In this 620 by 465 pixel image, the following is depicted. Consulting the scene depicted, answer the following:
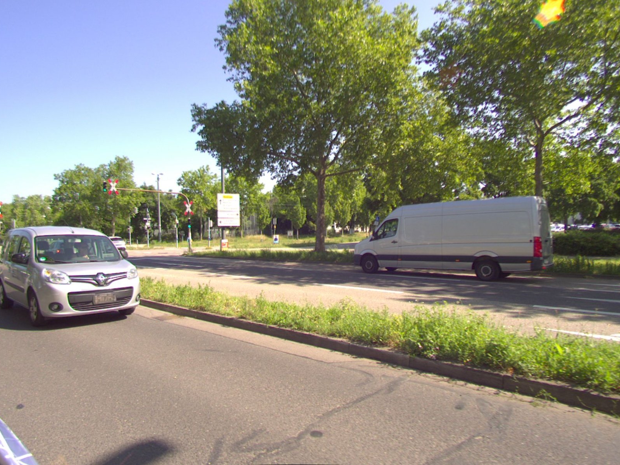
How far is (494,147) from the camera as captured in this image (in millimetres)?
21813

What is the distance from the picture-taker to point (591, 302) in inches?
368

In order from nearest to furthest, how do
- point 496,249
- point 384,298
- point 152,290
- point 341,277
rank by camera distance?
point 384,298, point 152,290, point 496,249, point 341,277

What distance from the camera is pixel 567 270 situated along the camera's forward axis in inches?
434

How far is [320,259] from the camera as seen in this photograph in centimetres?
2161

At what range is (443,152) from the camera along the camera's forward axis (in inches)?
895

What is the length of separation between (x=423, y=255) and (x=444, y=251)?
0.74 metres

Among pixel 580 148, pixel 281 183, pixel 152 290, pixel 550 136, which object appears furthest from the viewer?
pixel 281 183

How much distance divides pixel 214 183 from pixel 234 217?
39173mm

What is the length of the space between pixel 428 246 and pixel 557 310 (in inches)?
220

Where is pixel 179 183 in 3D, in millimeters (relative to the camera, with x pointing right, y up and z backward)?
(-22791, 8382, -66540)

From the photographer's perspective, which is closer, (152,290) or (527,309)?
(527,309)

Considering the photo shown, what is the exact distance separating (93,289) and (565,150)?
19790 mm

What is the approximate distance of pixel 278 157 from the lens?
78.5 ft

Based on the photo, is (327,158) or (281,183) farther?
(281,183)

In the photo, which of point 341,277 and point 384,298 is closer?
point 384,298

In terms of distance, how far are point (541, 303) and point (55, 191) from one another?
7913 centimetres

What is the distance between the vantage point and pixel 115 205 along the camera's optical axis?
6387cm

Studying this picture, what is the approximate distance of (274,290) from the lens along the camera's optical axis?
38.1 feet

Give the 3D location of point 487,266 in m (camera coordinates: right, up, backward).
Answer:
(5.57, -1.04, -12.34)

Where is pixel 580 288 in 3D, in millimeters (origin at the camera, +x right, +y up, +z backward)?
(8028, -1606, -11756)

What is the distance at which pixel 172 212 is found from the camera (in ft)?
241

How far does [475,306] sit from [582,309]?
6.72 feet
